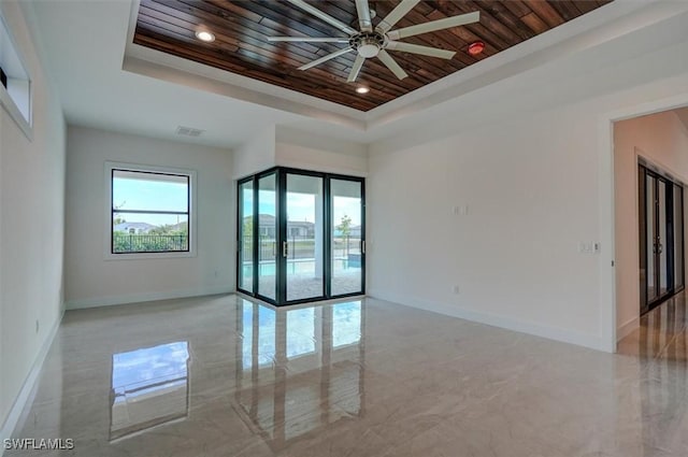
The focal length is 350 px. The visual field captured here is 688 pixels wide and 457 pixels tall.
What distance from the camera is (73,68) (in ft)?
12.1

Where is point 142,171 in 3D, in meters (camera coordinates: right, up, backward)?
(-3.66, 1.03, -6.39)

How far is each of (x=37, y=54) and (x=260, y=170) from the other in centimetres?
340

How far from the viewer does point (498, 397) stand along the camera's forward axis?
2736 millimetres

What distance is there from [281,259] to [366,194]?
2.15m

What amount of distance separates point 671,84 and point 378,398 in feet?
13.0

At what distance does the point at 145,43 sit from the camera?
11.8 ft

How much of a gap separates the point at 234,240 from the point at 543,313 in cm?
567

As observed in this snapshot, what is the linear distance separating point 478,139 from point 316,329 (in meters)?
3.48

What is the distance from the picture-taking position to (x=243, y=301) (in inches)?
251

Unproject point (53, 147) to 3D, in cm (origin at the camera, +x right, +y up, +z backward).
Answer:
(-342, 95, -414)

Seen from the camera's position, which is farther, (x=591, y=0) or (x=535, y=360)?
(x=535, y=360)

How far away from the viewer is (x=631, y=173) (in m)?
4.57

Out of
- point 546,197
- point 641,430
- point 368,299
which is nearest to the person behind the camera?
point 641,430

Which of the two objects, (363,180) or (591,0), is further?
(363,180)

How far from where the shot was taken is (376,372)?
322cm

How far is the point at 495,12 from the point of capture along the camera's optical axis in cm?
308

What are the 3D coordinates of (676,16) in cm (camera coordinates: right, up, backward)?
(272, 173, -288)

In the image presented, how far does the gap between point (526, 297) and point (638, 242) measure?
1.84 m

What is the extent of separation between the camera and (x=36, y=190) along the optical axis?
3.21 metres

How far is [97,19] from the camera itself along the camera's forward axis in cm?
289

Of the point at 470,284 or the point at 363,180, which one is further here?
the point at 363,180

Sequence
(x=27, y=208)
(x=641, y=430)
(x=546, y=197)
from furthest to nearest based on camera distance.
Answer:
(x=546, y=197) > (x=27, y=208) > (x=641, y=430)
